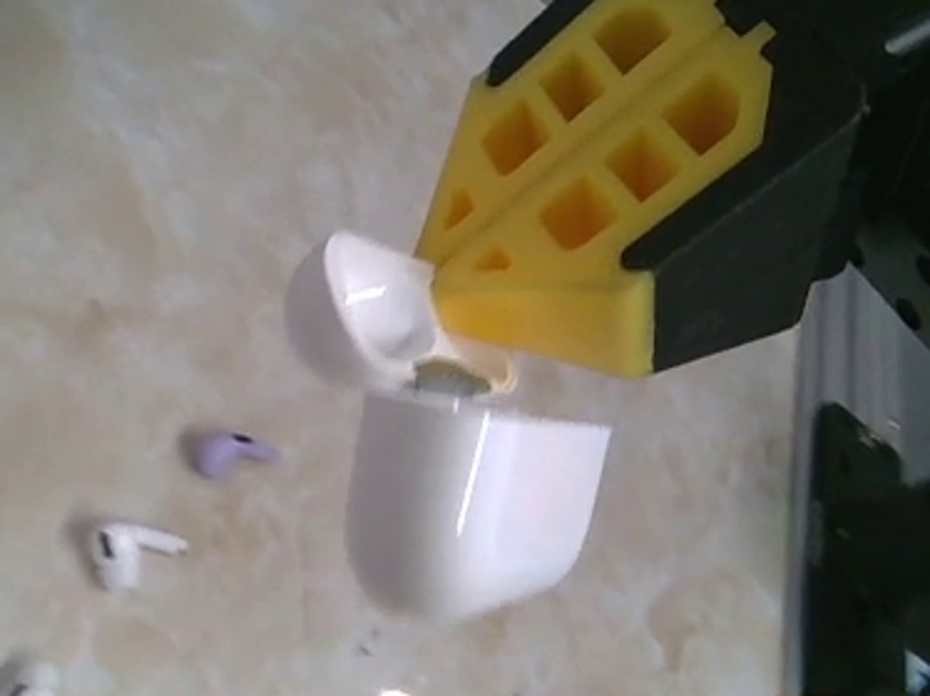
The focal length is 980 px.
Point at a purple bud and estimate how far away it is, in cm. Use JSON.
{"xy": [230, 448], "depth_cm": 34.4}
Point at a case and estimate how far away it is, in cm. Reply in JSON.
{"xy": [471, 490], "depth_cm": 12.2}
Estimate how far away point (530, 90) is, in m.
0.16
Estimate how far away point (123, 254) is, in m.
0.37
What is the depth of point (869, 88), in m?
0.14
